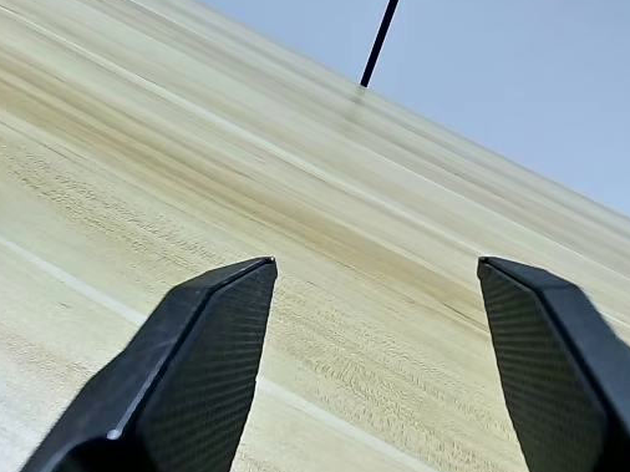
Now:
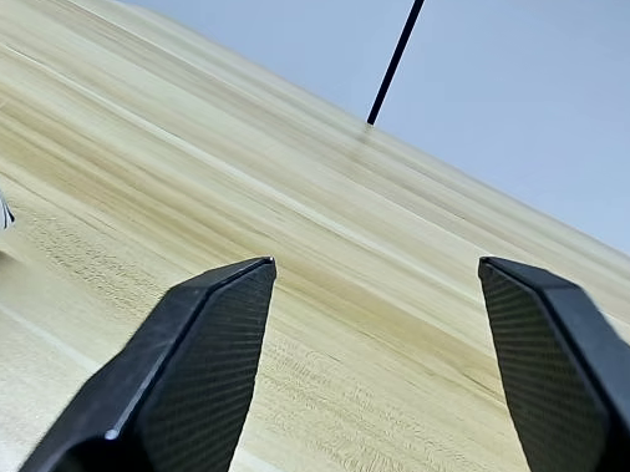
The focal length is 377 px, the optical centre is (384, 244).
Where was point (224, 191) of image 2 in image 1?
[213, 140]
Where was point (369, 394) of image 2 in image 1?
[348, 315]
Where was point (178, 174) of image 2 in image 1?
[167, 124]
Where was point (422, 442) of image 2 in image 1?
[398, 356]
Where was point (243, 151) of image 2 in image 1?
[233, 106]
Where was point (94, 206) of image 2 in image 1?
[83, 148]
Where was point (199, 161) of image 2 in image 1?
[189, 113]
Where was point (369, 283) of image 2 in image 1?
[355, 225]
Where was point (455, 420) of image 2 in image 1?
[432, 341]
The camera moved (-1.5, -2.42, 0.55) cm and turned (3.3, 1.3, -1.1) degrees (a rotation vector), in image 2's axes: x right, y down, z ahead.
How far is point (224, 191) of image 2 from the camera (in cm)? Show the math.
In image 1: (213, 140)
Lens distortion: small
Without the rotation = (213, 140) rotated by (-3.3, -1.3, 1.1) degrees = (207, 159)
Shift in y = 159 - 191 = -32 px
Pixels from centre = 159 - 244 = -85 px
Depth = (focal length * move down - pixels from centre * move ahead) / shift = (377 * (-2.42) - (-85) * 0.55) / (-32) = (-912.34 - (-46.75)) / (-32) = -865.59 / (-32) = 27.0 cm
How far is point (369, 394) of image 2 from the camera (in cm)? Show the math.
In image 1: (348, 315)
Lens distortion: small
Without the rotation = (348, 315) rotated by (-3.3, -1.3, 1.1) degrees = (337, 337)
Shift in y = 337 - 394 = -57 px
Pixels from centre = 337 - 244 = 93 px
Depth = (focal length * move down - pixels from centre * move ahead) / shift = (377 * (-2.42) - 93 * 0.55) / (-57) = (-912.34 - 51.15) / (-57) = -963.49 / (-57) = 16.9 cm
